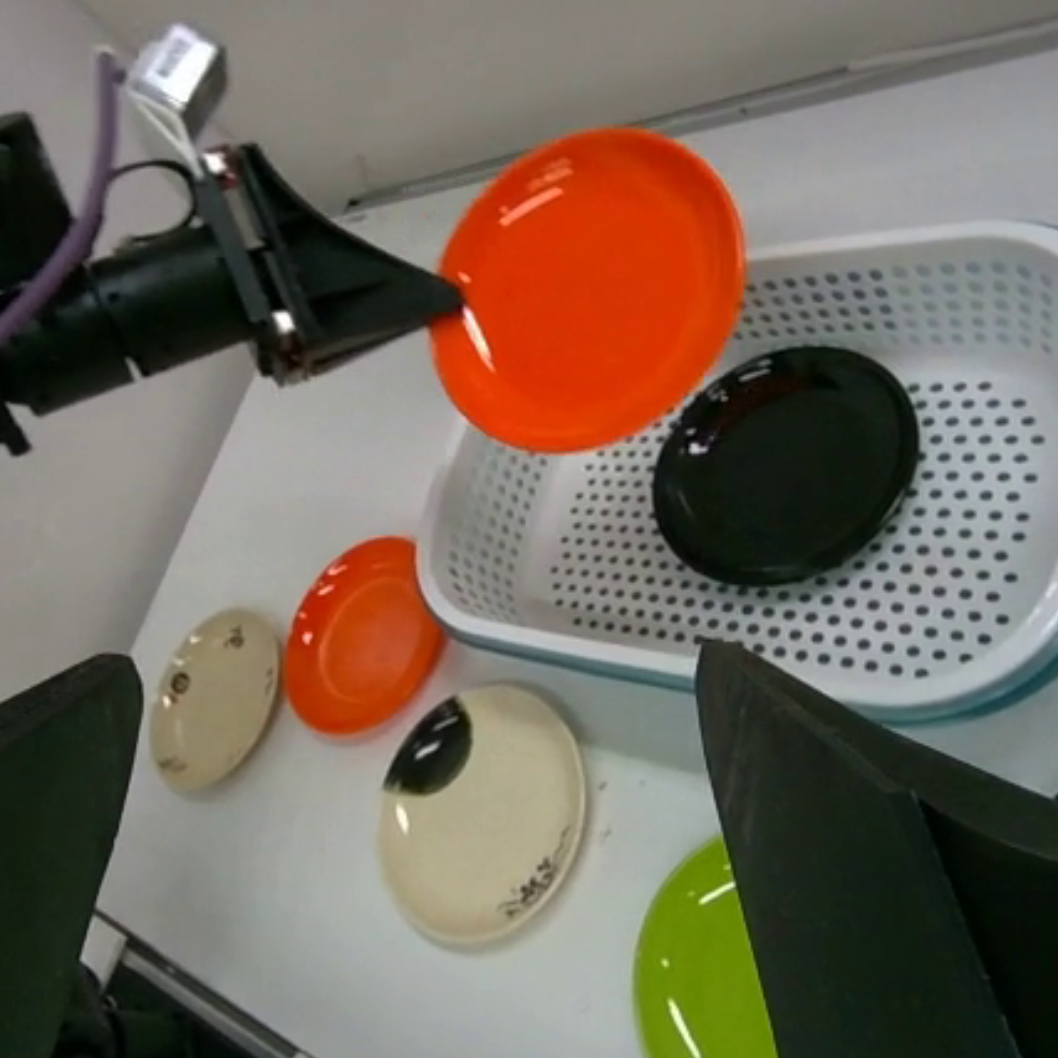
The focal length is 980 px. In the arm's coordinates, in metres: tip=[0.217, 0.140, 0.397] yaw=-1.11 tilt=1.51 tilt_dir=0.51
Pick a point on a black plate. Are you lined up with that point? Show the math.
Black plate: pixel (784, 467)
Going straight down, the gripper lands at: (995, 1018)
Gap right in the picture ≈ -0.018 m
Gap up in the picture ≈ 0.275 m
Picture right, in the arm's axes = (cos(yaw), sin(yaw)) = (cos(-1.11), sin(-1.11)) = (0.445, -0.896)
Picture up, in the arm's axes = (-sin(yaw), cos(yaw)) = (0.896, 0.445)
Move = gap right · picture right + gap up · picture up = -0.018 · (0.445, -0.896) + 0.275 · (0.896, 0.445) = (0.238, 0.139) m
New position = tip + move = (0.217, 0.140) + (0.238, 0.139) = (0.455, 0.279) m
Distance to move = √(0.238² + 0.139²) = 0.276 m
Lined up (within 0.02 m)? 0.276 ≥ 0.02, so no
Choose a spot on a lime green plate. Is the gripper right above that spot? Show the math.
Lime green plate: pixel (697, 982)
Going straight down, the gripper lands at: (995, 1018)
Gap right in the picture ≈ -0.123 m
Gap up in the picture ≈ 0.029 m
Picture right, in the arm's axes = (cos(yaw), sin(yaw)) = (cos(-1.11), sin(-1.11)) = (0.445, -0.896)
Picture up, in the arm's axes = (-sin(yaw), cos(yaw)) = (0.896, 0.445)
Move = gap right · picture right + gap up · picture up = -0.123 · (0.445, -0.896) + 0.029 · (0.896, 0.445) = (-0.029, 0.123) m
New position = tip + move = (0.217, 0.140) + (-0.029, 0.123) = (0.188, 0.263) m
Distance to move = √((-0.029)² + 0.123²) = 0.126 m
Lined up (within 0.02 m)? 0.126 ≥ 0.02, so no
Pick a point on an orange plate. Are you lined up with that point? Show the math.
Orange plate: pixel (598, 261)
Going straight down, the gripper lands at: (995, 1018)
Gap right in the picture ≈ -0.037 m
Gap up in the picture ≈ 0.299 m
Picture right, in the arm's axes = (cos(yaw), sin(yaw)) = (cos(-1.11), sin(-1.11)) = (0.445, -0.896)
Picture up, in the arm's axes = (-sin(yaw), cos(yaw)) = (0.896, 0.445)
Move = gap right · picture right + gap up · picture up = -0.037 · (0.445, -0.896) + 0.299 · (0.896, 0.445) = (0.251, 0.166) m
New position = tip + move = (0.217, 0.140) + (0.251, 0.166) = (0.468, 0.306) m
Distance to move = √(0.251² + 0.166²) = 0.301 m
Lined up (within 0.02 m)? 0.301 ≥ 0.02, so no
